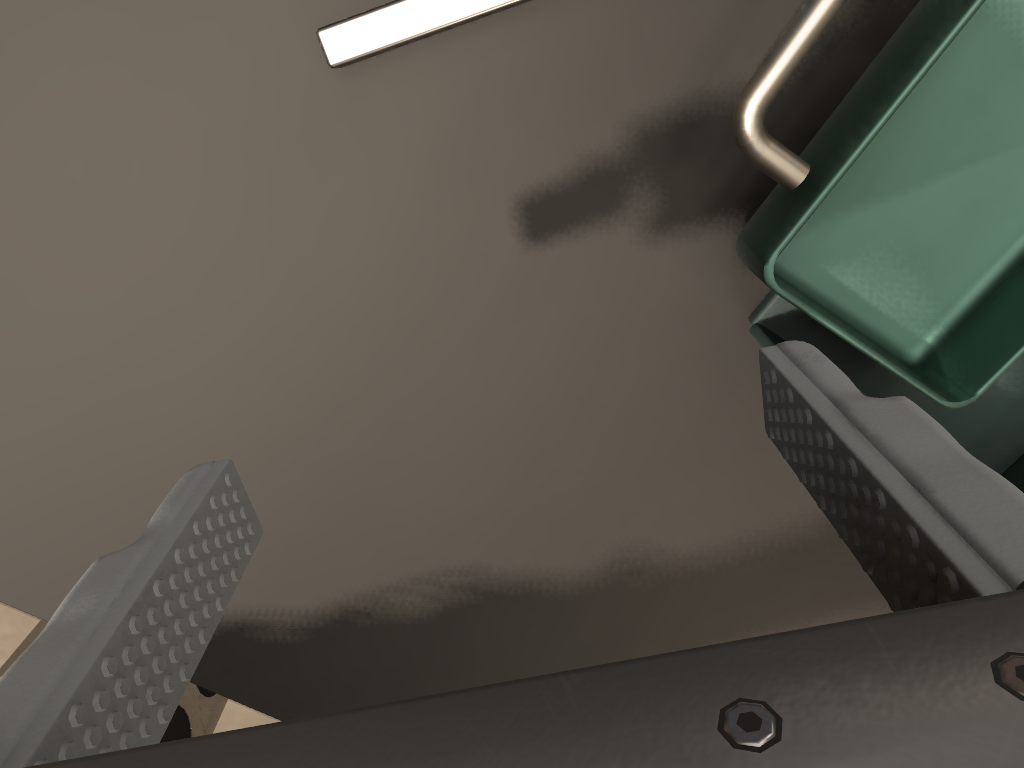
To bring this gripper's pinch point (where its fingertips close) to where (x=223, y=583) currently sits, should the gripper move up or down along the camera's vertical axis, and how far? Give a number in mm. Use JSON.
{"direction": "down", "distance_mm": 25}

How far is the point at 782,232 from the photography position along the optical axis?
0.24 metres

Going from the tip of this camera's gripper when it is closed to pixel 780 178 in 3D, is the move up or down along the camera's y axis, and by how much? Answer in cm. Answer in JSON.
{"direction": "up", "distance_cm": 8.0}

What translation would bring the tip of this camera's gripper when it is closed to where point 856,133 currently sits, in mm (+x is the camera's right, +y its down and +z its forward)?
(114, -93, 79)

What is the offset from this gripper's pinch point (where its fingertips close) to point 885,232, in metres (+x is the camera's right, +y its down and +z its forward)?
(0.146, -0.071, 0.122)

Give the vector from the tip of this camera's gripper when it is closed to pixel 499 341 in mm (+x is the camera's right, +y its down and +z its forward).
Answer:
(-3, -32, 168)

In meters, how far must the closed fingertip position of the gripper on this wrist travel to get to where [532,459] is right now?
0.20

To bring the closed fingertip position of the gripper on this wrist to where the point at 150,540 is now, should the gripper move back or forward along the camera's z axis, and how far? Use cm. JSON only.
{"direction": "back", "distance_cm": 2.6}

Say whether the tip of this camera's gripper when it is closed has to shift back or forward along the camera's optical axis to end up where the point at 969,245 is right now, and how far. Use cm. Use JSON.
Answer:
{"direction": "forward", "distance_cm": 12.4}

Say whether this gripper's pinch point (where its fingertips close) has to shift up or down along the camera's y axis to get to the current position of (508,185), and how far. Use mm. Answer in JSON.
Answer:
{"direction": "up", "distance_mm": 94}

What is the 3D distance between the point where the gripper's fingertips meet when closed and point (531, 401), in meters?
0.18

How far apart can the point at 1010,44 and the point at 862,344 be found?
11.3 cm

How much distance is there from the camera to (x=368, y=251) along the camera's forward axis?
304 mm

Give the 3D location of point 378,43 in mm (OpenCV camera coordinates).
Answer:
(-48, -122, 258)

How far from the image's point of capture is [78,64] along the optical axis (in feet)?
0.90

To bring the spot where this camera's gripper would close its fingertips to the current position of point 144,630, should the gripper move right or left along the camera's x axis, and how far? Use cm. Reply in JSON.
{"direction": "left", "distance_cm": 5.5}

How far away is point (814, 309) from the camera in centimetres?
24.9

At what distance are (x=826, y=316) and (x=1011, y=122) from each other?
0.321 feet

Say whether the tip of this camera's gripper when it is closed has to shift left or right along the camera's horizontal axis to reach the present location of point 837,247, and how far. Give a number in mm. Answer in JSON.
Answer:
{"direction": "right", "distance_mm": 128}

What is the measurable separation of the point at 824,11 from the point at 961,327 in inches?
5.59
